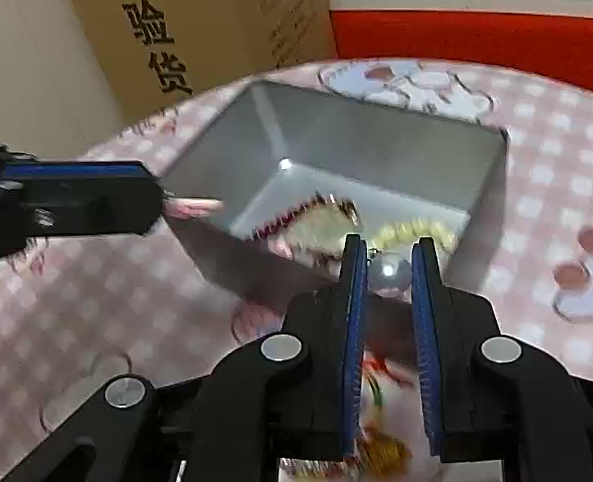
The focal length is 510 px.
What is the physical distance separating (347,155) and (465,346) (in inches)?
7.93

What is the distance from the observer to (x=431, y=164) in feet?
0.798

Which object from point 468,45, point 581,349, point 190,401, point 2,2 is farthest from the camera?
point 468,45

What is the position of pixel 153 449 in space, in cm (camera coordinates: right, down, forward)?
(-2.4, 3.5, 7.6)

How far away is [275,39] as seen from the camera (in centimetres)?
89.3

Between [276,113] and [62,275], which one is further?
[62,275]

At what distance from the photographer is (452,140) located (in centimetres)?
22.2

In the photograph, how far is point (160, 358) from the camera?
0.841 feet

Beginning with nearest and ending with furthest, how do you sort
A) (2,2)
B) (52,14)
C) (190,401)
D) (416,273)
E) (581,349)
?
(190,401), (416,273), (581,349), (2,2), (52,14)

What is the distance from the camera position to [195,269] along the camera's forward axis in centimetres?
28.6

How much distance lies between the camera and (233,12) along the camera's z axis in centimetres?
78.7

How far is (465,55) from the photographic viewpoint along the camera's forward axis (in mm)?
1053

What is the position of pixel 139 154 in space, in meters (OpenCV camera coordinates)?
(-0.118, -0.059, 0.364)

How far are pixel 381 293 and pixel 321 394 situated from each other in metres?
0.095

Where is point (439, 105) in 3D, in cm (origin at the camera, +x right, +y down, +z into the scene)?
(9.2, -8.7, 31.1)

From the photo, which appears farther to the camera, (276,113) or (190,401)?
(276,113)

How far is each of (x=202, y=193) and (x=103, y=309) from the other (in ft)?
0.311

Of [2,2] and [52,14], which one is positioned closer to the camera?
[2,2]

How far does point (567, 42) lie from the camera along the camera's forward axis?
92.2cm

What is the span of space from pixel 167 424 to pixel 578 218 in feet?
0.771

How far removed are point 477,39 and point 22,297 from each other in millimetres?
1035

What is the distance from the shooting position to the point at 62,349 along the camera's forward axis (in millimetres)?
273

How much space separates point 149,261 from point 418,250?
21.8 centimetres
